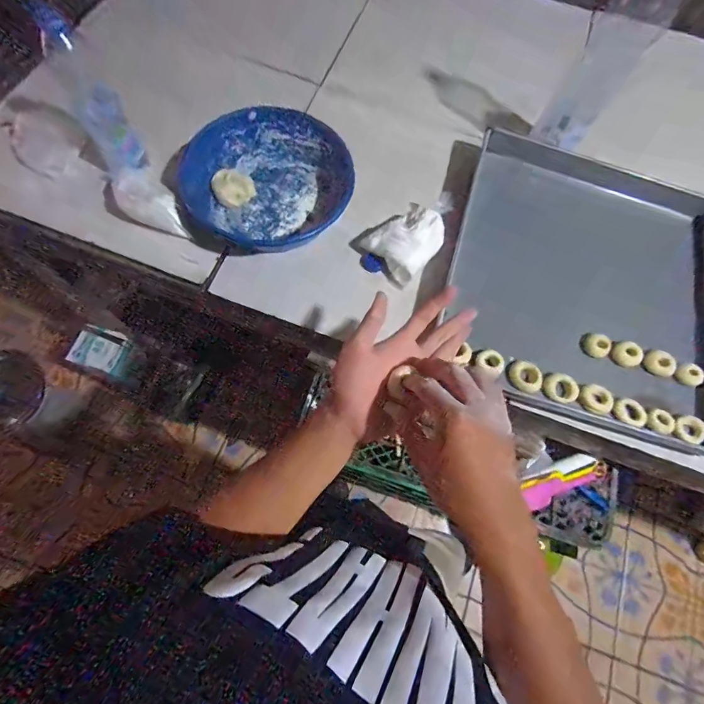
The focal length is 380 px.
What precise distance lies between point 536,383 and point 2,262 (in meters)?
0.74

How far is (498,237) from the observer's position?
2.647 ft

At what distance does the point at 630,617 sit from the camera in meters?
1.36

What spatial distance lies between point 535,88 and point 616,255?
0.33 m

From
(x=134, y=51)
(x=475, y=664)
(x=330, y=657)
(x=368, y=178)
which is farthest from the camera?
(x=368, y=178)

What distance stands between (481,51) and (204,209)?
1.828 feet

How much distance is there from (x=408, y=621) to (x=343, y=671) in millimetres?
88

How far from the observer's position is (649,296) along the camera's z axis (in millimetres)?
690

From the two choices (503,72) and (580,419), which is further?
(503,72)

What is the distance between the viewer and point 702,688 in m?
1.34

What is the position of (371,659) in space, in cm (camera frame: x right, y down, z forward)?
(1.3, 20.6, 25.7)

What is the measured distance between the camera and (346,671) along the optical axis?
0.24m

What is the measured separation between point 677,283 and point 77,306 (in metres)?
0.98

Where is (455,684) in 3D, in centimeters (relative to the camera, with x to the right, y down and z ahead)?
(6.9, 22.3, 25.7)

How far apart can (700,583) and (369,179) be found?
1846 mm

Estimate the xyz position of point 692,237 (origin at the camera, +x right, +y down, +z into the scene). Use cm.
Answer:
(56.2, -18.9, 63.4)

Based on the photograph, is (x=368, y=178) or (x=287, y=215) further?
(x=368, y=178)

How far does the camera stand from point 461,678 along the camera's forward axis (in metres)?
0.27

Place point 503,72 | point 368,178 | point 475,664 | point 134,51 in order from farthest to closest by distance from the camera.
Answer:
point 368,178 > point 503,72 > point 134,51 > point 475,664

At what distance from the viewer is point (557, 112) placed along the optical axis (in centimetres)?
66.7

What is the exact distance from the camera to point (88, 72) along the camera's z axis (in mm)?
505

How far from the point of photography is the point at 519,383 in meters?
0.59

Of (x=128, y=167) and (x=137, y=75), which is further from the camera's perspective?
(x=128, y=167)
